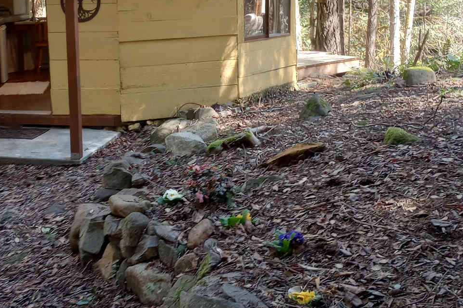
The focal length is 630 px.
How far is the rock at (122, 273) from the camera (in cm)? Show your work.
Endpoints: (124, 259), (119, 285)
Real size ≈ 17.7 cm
Size in pixels = √((124 − 119)² + (285 − 259)²) = 26 px
Depth = focal length × real size / size in pixels = 630 × 17.7 / 26 = 428.9 cm
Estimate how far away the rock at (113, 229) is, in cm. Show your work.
Endpoints: (110, 214), (110, 241)
Real size ≈ 19.3 cm
Size in pixels = 241 − 214 = 27 px
Depth = focal length × real size / size in pixels = 630 × 19.3 / 27 = 450.3 cm
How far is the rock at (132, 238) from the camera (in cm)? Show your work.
Endpoints: (142, 213), (121, 256)
Real size ≈ 32.8 cm
Size in pixels = √((142 − 121)² + (256 − 213)²) = 48 px
Depth = focal length × real size / size in pixels = 630 × 32.8 / 48 = 430.5 cm
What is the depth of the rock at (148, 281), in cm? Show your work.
Endpoints: (126, 284), (171, 284)
Real size ≈ 28.0 cm
Size in pixels = 171 − 126 = 45 px
Depth = focal length × real size / size in pixels = 630 × 28.0 / 45 = 392.0 cm
